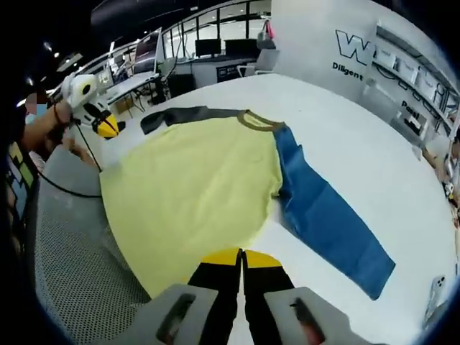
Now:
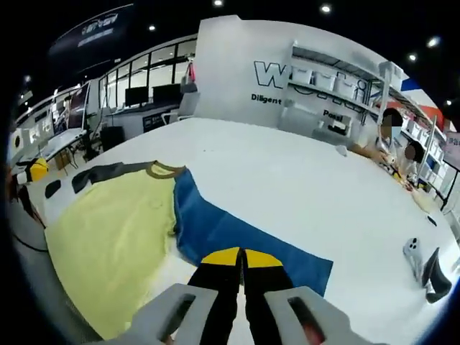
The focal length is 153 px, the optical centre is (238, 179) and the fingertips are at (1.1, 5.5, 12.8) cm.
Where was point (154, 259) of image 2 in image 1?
[253, 221]
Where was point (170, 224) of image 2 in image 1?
[276, 185]
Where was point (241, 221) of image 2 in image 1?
[338, 196]
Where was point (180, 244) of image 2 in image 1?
[286, 210]
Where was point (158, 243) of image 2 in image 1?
[259, 203]
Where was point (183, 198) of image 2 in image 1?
[288, 157]
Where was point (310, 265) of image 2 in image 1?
[381, 261]
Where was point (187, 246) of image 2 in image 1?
[290, 214]
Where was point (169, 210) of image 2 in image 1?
[273, 169]
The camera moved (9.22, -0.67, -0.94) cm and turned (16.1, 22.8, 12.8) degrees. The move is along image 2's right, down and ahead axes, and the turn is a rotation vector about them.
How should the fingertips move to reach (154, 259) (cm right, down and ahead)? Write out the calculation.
In image 1: (253, 221)
Lens distortion: too large to triangulate
Depth by eye ≈ 18.8 cm
Right of the camera ≈ -13.3 cm
Down from the camera ≈ 12.6 cm
From the fingertips = (right, down, depth) - fingertips = (-13.3, 12.6, 18.8) - (1.1, 5.5, 12.8) = (-14.4, 7.1, 6.0) cm
Is that point where the fingertips would close? no
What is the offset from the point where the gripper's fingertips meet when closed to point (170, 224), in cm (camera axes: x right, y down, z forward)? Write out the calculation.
In image 1: (276, 185)
Lens distortion: too large to triangulate
Depth by eye ≈ 24.2 cm
Right of the camera ≈ -12.0 cm
Down from the camera ≈ 7.9 cm
From the fingertips = (right, down, depth) - fingertips = (-12.0, 7.9, 24.2) - (1.1, 5.5, 12.8) = (-13.1, 2.4, 11.4) cm
Is that point where the fingertips would close? no
